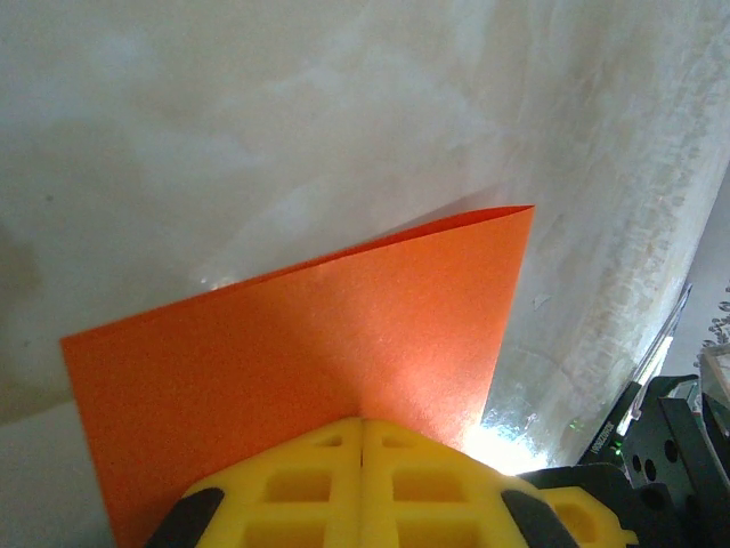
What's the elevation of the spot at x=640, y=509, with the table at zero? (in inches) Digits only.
1.9
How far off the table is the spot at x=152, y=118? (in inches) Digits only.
0.0
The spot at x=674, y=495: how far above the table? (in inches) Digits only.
2.1
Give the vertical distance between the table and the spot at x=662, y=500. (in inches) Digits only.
2.1
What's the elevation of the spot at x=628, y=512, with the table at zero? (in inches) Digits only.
1.8
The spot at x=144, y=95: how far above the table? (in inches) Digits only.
0.0
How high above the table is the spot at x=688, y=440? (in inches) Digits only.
2.1
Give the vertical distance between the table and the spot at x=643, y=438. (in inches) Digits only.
1.6
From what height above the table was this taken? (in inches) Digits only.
1.9
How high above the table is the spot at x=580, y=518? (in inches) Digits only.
1.5
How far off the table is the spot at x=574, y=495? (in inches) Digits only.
1.3
